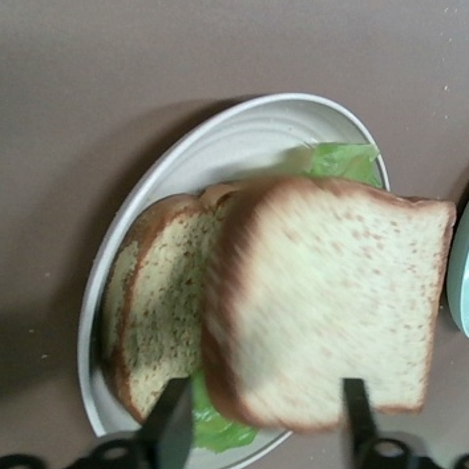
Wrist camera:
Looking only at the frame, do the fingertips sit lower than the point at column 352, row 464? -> No.
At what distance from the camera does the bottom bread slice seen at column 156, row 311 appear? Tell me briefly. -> Roughly 21.3 centimetres.
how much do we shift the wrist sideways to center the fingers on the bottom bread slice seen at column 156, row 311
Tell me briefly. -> Should be 4.9 centimetres left.
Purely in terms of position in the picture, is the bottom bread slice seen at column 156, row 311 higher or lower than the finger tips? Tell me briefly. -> The bottom bread slice seen at column 156, row 311 is higher in the picture.
